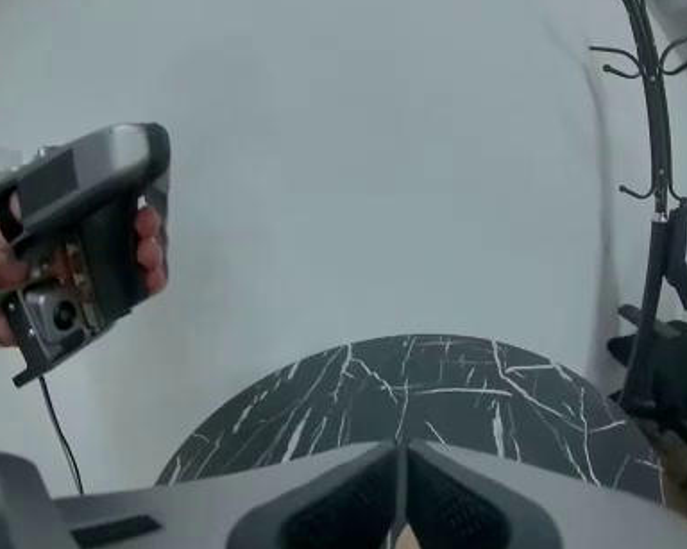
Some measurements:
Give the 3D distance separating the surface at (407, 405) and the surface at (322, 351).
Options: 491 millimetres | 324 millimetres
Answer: 324 millimetres
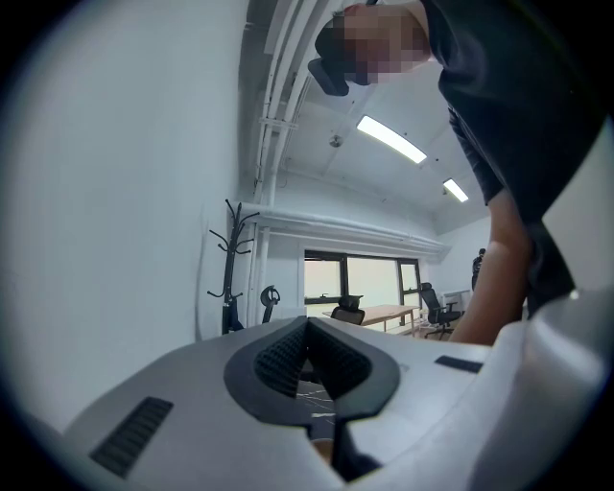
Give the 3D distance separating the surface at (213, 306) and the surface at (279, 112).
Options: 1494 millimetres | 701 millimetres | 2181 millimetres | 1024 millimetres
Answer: 2181 millimetres
